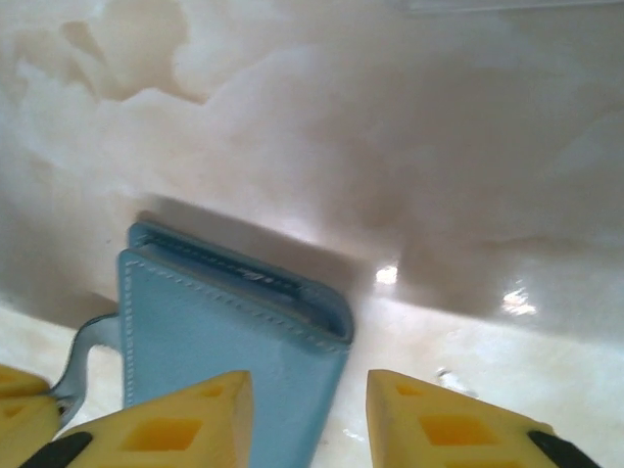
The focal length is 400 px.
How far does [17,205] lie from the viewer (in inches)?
5.68

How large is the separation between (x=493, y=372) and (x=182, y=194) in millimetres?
103

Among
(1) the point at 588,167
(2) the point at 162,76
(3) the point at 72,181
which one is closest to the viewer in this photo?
(1) the point at 588,167

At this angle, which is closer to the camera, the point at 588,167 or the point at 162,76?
the point at 588,167

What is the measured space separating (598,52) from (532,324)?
0.206 feet

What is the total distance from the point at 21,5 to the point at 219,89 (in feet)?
0.209

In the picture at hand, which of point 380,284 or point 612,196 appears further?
point 380,284

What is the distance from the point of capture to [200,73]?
10.3 cm

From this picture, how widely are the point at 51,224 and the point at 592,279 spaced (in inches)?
6.58

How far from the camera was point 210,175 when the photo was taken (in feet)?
0.374

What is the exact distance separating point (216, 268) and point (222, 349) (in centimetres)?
2.4

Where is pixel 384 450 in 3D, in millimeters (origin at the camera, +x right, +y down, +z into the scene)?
(13, 40, 73)

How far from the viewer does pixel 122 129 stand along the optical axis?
0.117 meters

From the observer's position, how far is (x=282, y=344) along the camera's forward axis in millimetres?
105

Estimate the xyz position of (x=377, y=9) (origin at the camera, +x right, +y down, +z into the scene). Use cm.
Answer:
(1.4, -4.8, 8.5)

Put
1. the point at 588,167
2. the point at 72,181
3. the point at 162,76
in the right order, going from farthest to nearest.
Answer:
the point at 72,181
the point at 162,76
the point at 588,167

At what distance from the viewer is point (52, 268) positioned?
15.2 centimetres

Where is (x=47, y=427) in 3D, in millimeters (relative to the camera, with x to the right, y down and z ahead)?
(-87, 64, 129)

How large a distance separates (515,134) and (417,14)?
0.107ft

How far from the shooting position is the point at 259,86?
100 mm

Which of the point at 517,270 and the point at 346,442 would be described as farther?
the point at 346,442

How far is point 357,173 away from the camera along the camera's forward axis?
101 mm

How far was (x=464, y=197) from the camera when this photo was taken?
3.74 inches
